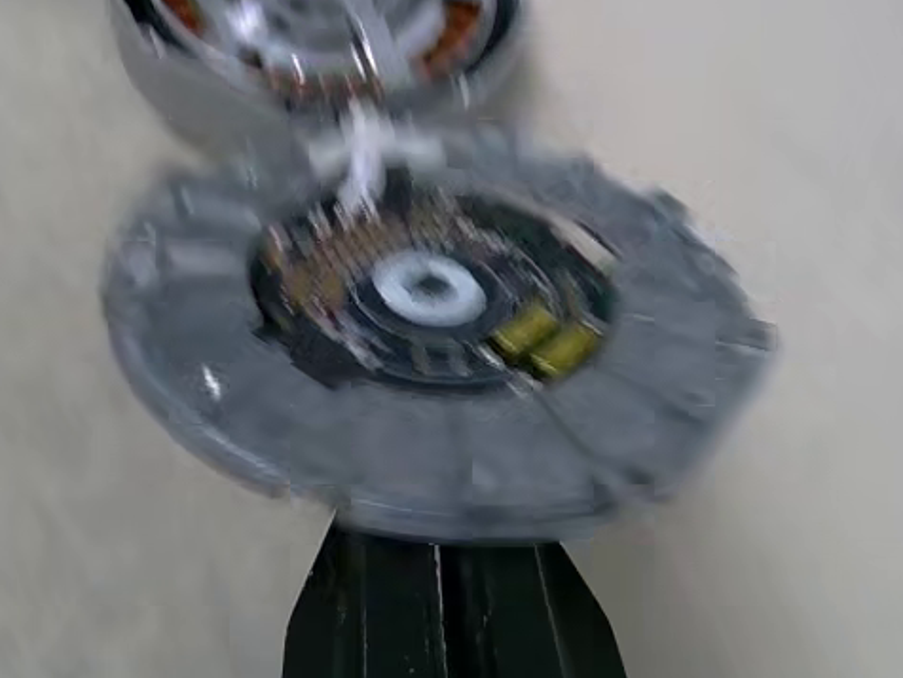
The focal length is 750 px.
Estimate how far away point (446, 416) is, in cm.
8.2
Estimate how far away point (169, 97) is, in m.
0.155
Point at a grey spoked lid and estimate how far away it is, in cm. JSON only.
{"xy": [505, 352], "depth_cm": 9.6}
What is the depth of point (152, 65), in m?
0.150
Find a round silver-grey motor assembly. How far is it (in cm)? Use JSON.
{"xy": [277, 0], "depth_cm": 15.2}
